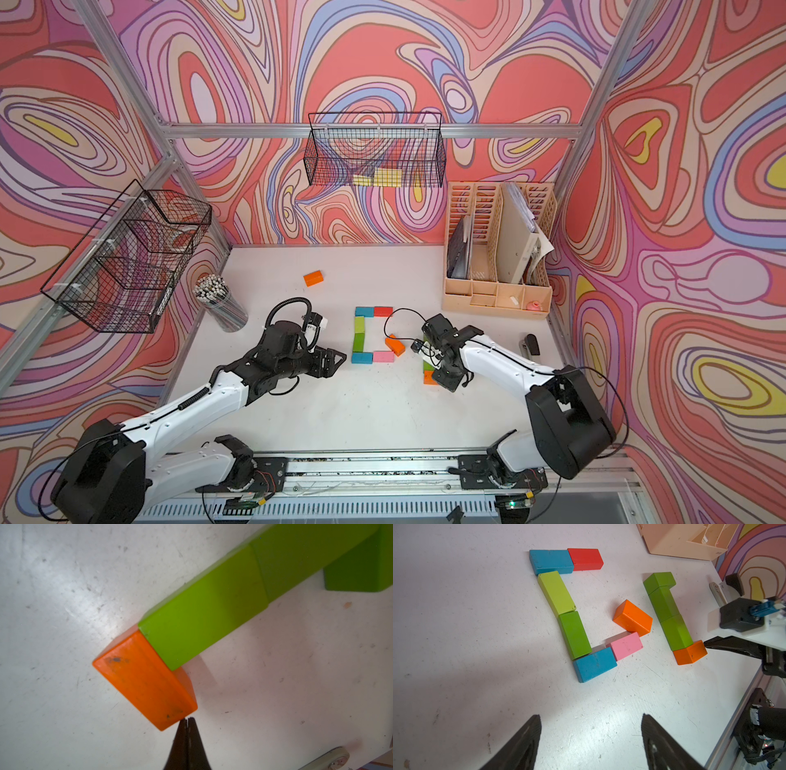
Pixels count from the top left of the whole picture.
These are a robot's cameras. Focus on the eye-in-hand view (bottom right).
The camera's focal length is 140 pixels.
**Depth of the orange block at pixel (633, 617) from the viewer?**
22.3 cm

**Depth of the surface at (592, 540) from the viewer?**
27.1 cm

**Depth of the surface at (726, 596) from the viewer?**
41.0 cm

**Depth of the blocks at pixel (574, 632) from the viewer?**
18.9 cm

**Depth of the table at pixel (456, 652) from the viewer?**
14.5 cm

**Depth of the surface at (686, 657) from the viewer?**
26.2 cm

